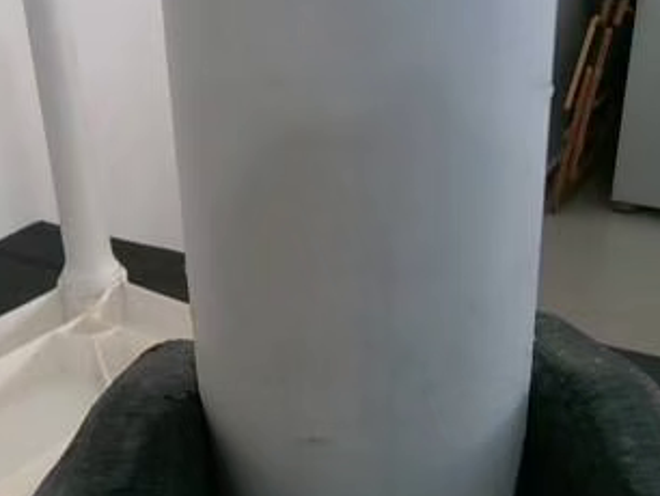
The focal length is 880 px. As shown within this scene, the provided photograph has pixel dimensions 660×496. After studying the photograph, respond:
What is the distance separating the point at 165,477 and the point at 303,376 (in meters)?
0.014

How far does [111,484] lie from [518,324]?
0.113 feet

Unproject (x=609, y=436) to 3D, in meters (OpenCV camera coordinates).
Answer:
(0.021, 0.015, 0.069)

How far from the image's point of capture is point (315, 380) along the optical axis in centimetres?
6.8

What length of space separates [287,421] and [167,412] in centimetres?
1.2

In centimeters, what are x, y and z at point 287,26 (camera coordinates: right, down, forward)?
(-0.3, -1.5, 6.1)

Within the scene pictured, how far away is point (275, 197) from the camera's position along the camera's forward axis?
0.065 metres

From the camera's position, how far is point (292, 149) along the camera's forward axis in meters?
0.063

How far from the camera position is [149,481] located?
0.068 m

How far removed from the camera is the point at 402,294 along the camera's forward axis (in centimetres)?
6.6

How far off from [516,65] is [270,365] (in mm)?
29

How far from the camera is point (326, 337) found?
0.067 metres

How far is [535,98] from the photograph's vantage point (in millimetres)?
68

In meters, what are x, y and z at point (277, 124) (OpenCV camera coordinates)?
(-0.004, -0.009, 0.063)

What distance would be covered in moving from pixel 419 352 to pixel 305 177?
0.052ft

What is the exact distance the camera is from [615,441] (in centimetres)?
6.8

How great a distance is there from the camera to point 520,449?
0.077 m
